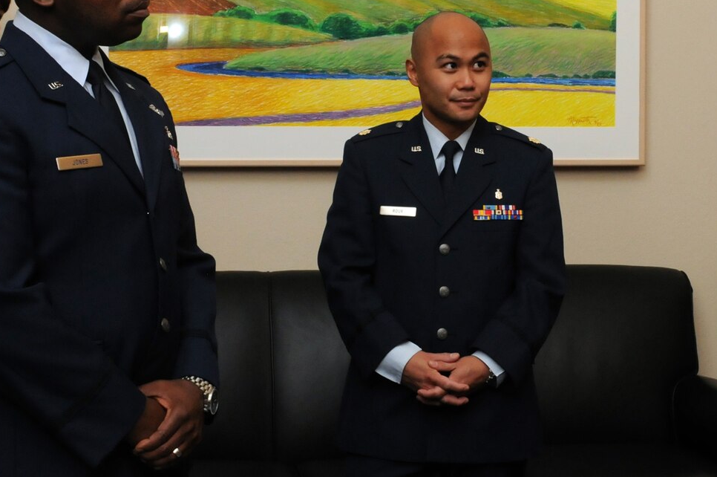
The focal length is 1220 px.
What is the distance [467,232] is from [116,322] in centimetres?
100

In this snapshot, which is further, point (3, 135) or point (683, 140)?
point (683, 140)

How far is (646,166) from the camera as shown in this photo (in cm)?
405

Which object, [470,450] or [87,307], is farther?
[470,450]

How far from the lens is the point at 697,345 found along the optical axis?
410cm

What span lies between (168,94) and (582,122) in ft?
4.40

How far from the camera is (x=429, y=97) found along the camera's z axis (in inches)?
108

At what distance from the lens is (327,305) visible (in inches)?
149

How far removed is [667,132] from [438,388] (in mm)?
1819

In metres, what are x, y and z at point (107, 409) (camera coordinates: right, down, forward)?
(-0.37, 0.25, 1.84)

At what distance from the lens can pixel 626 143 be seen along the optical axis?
4.00 metres

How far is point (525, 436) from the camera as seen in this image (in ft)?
8.80

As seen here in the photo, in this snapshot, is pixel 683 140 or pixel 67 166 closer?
pixel 67 166

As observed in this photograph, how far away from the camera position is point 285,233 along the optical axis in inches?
156

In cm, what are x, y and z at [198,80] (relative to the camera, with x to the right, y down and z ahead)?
(-50, -50, 384)

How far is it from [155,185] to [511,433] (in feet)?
3.46

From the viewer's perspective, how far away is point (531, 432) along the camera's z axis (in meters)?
2.69

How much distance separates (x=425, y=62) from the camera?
8.95ft

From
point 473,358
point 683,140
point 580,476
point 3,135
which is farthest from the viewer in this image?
point 683,140

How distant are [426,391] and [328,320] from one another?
1.28 metres

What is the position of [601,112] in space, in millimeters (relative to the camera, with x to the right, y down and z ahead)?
(800, -413, 3978)

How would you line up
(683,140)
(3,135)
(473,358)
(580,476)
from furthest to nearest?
(683,140) → (580,476) → (473,358) → (3,135)

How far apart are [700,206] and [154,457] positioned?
2663 mm
